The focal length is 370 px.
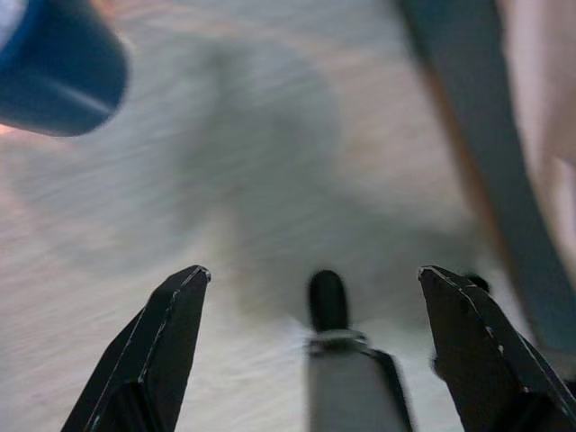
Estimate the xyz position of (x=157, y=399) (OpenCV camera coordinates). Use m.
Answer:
(-0.026, 0.036, 0.072)

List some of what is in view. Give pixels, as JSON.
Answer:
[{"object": "pale floor", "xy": [269, 181]}]

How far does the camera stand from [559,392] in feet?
0.21

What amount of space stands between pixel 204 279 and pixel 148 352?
0.134ft

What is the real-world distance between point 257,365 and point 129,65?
2.101 ft

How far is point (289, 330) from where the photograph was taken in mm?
657

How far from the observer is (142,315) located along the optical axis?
3.17 inches

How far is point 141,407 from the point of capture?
67mm

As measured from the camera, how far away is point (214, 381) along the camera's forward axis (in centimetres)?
65.3

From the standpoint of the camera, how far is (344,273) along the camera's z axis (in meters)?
0.67

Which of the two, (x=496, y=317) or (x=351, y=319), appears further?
(x=351, y=319)

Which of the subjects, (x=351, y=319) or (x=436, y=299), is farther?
(x=351, y=319)

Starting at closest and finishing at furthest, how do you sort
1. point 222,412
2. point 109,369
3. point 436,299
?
point 109,369, point 436,299, point 222,412

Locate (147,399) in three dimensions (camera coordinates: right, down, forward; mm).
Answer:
(-26, 34, 67)

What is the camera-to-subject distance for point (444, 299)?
9.7 centimetres

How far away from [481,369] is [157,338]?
0.07m

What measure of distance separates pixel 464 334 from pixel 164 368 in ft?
0.22

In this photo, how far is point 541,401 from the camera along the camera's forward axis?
0.07 m
